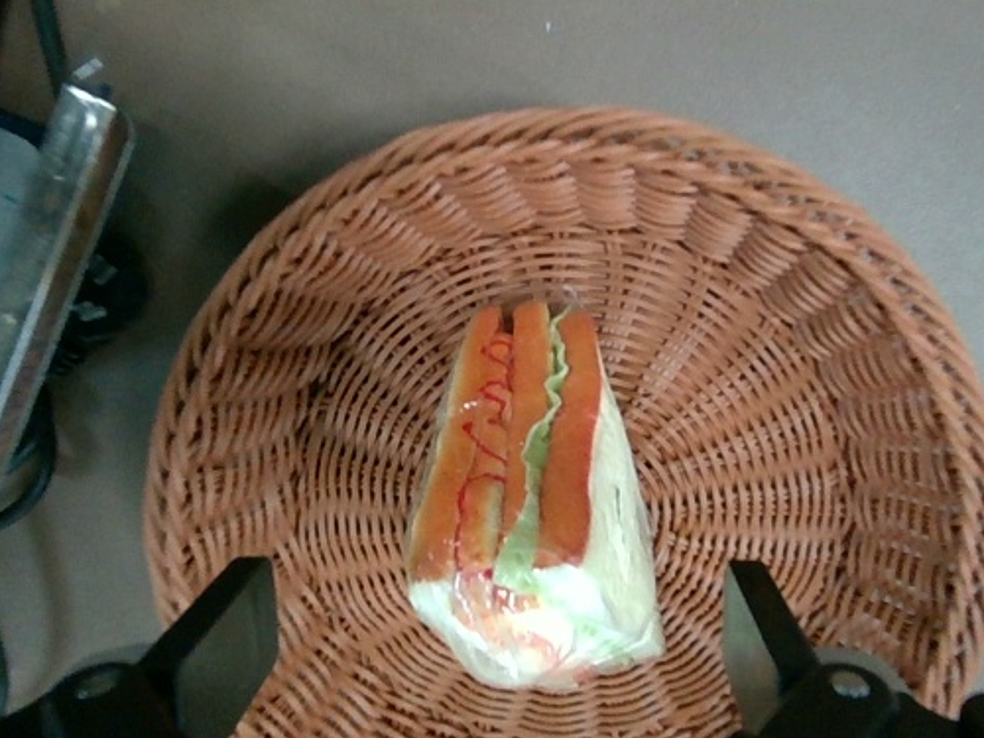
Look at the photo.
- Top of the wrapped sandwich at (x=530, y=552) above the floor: 135 millimetres.
